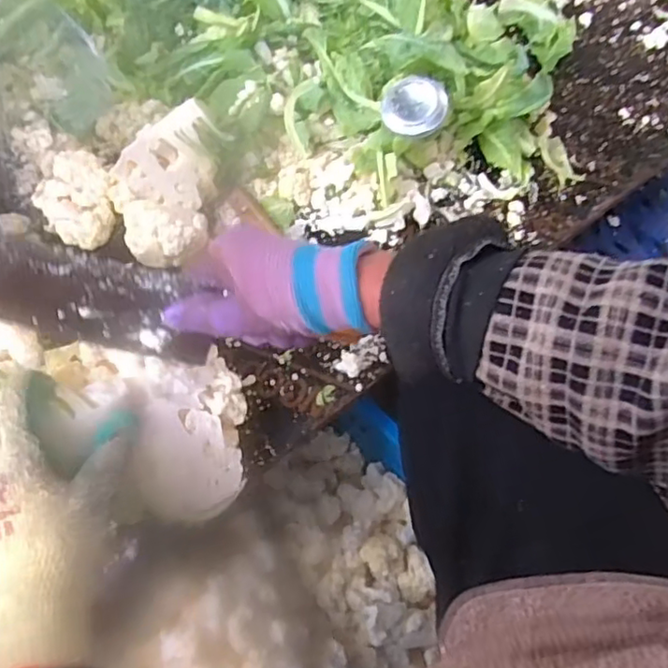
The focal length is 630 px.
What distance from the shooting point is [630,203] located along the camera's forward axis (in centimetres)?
80.6

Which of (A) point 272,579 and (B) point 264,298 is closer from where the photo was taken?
(B) point 264,298

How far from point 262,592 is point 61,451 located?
9.69 inches

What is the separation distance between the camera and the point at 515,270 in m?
0.351

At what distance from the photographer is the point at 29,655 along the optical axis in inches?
13.31

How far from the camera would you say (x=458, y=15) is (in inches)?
29.73

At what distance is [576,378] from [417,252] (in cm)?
11.1

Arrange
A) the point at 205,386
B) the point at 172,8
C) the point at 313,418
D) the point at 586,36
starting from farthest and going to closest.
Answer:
the point at 586,36 → the point at 172,8 → the point at 313,418 → the point at 205,386

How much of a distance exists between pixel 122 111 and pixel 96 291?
1.262ft

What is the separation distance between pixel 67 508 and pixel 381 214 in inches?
15.75

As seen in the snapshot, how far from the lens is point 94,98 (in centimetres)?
66.0

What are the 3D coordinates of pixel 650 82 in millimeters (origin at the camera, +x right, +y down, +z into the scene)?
(387, -307, 765)

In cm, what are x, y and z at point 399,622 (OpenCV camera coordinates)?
(6.5, 28.5, 61.8)

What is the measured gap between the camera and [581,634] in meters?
0.373

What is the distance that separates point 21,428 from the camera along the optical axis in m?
0.397

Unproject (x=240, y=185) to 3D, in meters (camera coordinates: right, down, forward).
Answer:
(-0.097, -0.155, 0.655)

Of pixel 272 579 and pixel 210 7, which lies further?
pixel 210 7

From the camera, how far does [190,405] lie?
0.484 m

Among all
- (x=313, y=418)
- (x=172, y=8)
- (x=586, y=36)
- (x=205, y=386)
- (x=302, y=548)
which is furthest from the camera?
(x=586, y=36)

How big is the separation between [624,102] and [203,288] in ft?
1.944

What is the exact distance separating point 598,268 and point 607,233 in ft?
1.622

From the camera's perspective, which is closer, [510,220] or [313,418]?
[313,418]

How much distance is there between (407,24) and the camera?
0.712 m
